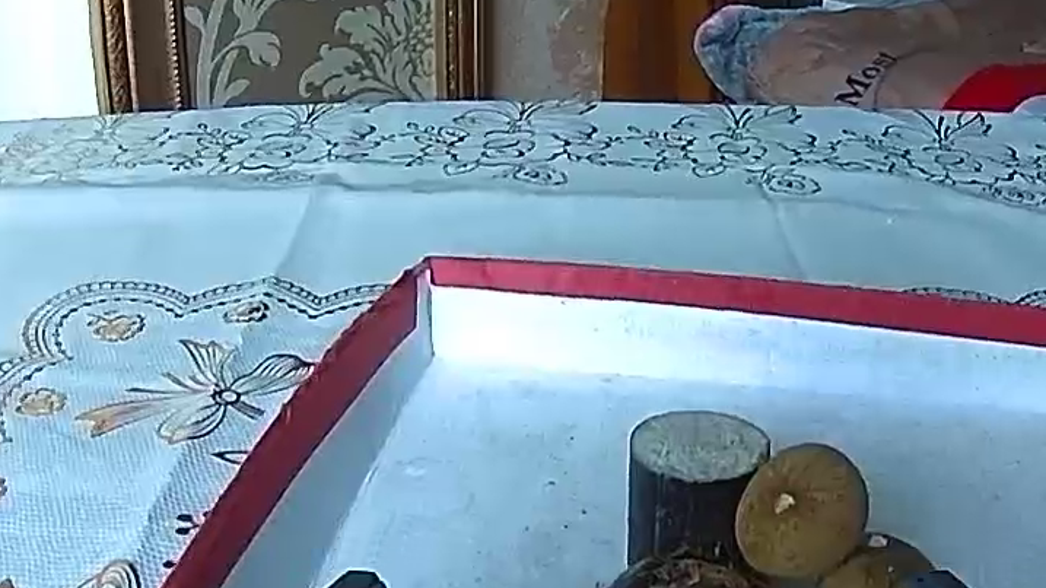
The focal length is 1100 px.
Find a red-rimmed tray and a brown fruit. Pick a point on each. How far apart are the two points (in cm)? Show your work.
Red-rimmed tray: pixel (454, 448), depth ≈ 30.7 cm
Brown fruit: pixel (803, 514), depth ≈ 22.7 cm
Offset in the image plane ≈ 8.8 cm
Depth offset = 30.7 - 22.7 = 8.0 cm
Distance = √(offset in the image plane² + depth offset²) = √(8.8² + 8.0²) = 11.9 cm
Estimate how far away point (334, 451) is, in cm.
27.7
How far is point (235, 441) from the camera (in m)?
0.304
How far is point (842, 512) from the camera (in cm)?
22.9
